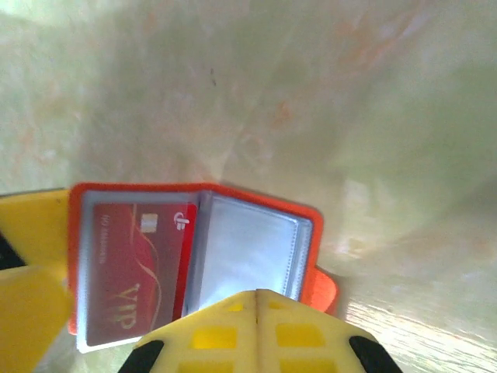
Operator: From the camera's view, is it false that the red credit card near column 142, row 240 is to the left of the gripper?
(A) yes
(B) no
Robot: (B) no
Operator: Which way should the gripper move sideways to bump into the red credit card near column 142, row 240, right or left, from the camera's view?
(A) right
(B) left
Robot: (B) left
